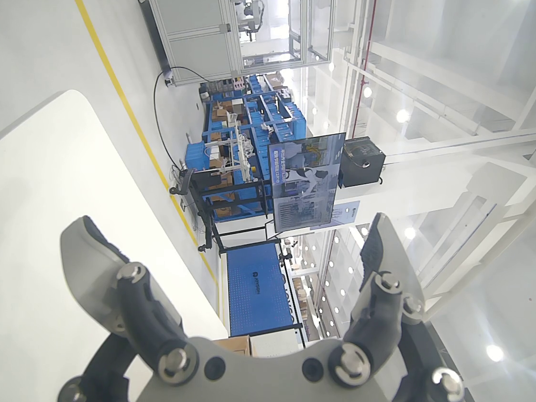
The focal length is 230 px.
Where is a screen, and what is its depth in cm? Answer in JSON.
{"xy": [304, 186], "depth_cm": 285.2}
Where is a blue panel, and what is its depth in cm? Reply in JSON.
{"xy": [259, 285], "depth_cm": 373.8}
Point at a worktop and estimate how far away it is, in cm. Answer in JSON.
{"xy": [43, 199], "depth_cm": 20.6}
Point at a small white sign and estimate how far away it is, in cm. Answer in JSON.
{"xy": [349, 211], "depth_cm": 395.6}
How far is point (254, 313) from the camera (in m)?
3.44
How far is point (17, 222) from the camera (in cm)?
17.4
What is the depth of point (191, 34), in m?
2.46
